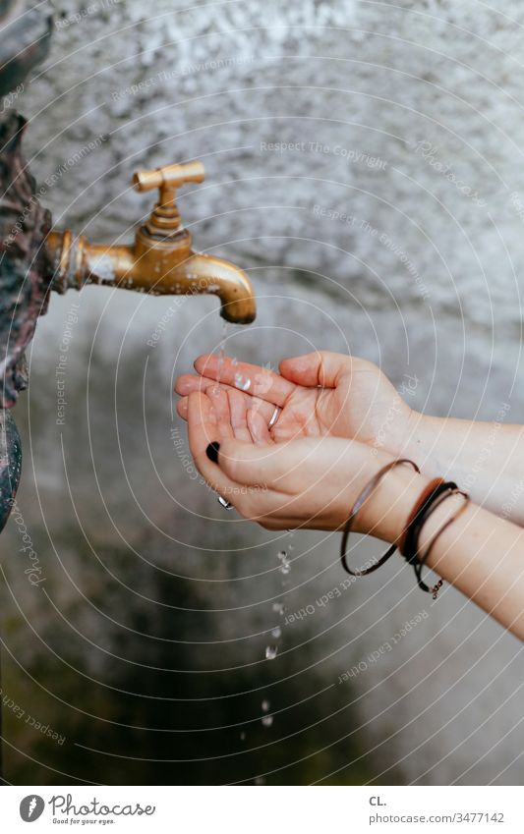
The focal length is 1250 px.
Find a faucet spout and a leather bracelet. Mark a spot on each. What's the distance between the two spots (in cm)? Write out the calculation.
Faucet spout: pixel (154, 256), depth ~ 63.7 cm
Leather bracelet: pixel (358, 508), depth ~ 68.8 cm
Gap across the image ~ 17.1 cm
Depth gap = 68.8 - 63.7 = 5.1 cm
Straight-line distance = sqrt(gap across the image**2 + depth gap**2) = sqrt(17.1**2 + 5.1**2) = 17.8 cm
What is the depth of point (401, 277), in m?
0.834
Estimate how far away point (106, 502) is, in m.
0.900
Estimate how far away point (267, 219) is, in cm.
80.0
